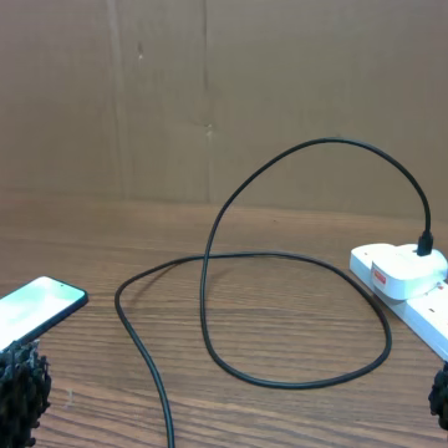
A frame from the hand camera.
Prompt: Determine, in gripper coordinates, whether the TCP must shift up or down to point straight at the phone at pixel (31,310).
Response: down

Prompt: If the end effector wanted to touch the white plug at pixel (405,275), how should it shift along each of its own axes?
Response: right 14.1 cm / down 12.8 cm / forward 24.7 cm

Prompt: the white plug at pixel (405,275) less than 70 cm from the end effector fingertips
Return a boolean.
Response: true

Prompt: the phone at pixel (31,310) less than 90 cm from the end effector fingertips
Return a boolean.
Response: true

